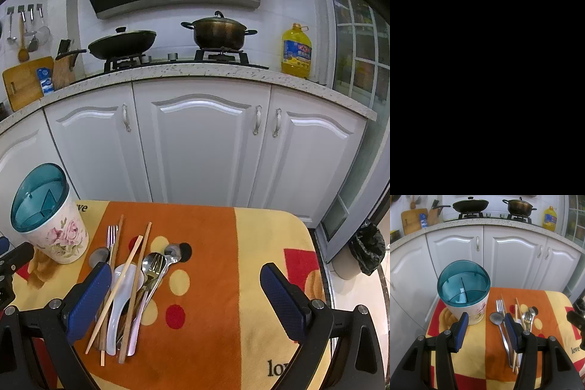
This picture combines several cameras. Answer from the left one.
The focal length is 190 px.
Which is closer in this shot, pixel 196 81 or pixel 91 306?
pixel 91 306

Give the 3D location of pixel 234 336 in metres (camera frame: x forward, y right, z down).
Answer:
(0.183, 0.055, 0.180)

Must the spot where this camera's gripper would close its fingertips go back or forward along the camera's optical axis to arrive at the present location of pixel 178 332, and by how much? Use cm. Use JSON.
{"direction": "forward", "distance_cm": 6.5}

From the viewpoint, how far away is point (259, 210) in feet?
1.158

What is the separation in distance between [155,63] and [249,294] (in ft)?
2.169

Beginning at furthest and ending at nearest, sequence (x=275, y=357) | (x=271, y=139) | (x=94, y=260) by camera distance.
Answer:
1. (x=271, y=139)
2. (x=94, y=260)
3. (x=275, y=357)

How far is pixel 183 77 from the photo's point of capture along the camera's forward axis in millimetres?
488

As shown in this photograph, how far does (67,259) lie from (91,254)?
4.7 centimetres

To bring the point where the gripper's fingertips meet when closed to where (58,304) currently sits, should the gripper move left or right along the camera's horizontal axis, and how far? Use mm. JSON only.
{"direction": "left", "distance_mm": 55}

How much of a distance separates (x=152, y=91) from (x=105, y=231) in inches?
18.24

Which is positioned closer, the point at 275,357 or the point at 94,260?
the point at 275,357

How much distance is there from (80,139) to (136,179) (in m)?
0.317

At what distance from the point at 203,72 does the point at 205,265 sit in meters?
0.504

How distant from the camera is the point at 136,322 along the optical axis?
0.191 meters

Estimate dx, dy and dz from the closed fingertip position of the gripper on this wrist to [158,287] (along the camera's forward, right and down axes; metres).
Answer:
(0.114, -0.044, 0.084)

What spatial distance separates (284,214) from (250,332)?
0.240 metres

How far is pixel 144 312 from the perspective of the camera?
0.682 ft

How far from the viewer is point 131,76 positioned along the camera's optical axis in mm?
470

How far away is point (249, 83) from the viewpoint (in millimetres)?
480

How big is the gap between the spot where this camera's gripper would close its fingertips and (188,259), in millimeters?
159

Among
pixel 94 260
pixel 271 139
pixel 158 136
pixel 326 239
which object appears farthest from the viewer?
pixel 326 239

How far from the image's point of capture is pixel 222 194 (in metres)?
0.796

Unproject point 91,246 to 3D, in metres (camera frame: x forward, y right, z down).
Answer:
(0.286, -0.185, 0.091)

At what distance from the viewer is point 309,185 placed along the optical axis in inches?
27.60

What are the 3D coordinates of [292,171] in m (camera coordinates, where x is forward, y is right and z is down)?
(0.672, 0.393, -0.101)

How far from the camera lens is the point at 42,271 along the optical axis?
23.3 centimetres

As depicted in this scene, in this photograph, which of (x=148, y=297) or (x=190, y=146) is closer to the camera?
(x=148, y=297)
